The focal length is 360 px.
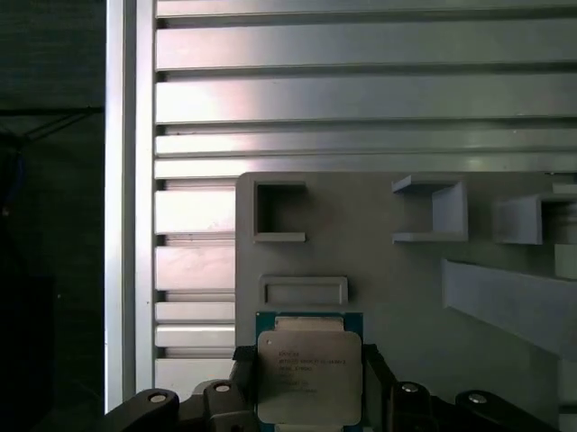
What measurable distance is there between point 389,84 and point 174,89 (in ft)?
0.508

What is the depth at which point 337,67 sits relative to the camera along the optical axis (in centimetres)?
25.7

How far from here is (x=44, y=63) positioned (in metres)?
1.153

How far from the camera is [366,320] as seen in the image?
0.244 m

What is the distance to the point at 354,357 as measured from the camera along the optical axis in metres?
0.147

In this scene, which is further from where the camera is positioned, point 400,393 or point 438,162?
point 438,162

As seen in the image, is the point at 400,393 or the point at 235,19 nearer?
the point at 400,393

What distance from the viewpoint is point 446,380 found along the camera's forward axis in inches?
9.50

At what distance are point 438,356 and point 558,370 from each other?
8.5cm

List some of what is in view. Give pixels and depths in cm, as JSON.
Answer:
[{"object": "cpu", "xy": [308, 376], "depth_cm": 14.7}]

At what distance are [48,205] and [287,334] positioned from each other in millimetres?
1222

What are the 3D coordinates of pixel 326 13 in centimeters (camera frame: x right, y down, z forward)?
(2.9, -15.0, 25.9)

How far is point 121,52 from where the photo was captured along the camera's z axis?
0.259 meters

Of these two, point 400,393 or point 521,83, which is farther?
point 521,83

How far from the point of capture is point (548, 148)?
25.1 cm

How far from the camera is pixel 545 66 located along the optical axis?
0.254 m

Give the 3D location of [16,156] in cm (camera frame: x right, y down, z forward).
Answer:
(-79.8, -18.8, 104.5)

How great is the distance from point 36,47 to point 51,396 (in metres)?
1.116
